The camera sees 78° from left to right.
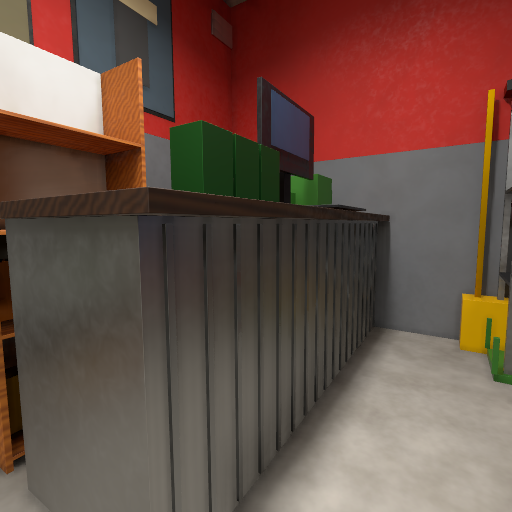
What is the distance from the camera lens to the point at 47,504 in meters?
1.080

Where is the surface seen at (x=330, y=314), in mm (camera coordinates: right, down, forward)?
(442, 347, 1853)

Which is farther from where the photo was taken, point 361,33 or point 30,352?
point 361,33

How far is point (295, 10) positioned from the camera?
3115 millimetres

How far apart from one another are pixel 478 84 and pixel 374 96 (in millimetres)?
769

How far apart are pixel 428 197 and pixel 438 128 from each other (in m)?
0.559

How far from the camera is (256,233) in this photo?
3.643 feet

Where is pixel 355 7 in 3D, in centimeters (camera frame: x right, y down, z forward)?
(89.8, -224.3, 281.8)

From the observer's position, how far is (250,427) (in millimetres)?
1142

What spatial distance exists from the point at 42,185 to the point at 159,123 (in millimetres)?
1444

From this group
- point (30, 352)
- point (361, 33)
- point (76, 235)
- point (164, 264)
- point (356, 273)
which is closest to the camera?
point (164, 264)

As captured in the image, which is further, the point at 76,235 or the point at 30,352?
the point at 30,352

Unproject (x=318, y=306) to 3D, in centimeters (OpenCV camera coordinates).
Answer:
(32.9, 26.6, 164.2)

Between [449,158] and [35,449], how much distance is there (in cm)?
312.6

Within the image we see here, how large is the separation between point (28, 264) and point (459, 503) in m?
1.669

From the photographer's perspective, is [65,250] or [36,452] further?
[36,452]

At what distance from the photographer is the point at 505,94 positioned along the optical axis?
2254 mm

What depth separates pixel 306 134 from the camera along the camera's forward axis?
2.147 m

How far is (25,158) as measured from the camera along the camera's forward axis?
4.979ft

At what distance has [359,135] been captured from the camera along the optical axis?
2.897 metres

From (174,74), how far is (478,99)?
100.48 inches

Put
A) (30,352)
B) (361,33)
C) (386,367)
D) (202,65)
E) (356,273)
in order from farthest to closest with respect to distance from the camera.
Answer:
(202,65) > (361,33) > (356,273) > (386,367) > (30,352)

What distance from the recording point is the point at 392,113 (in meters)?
2.734
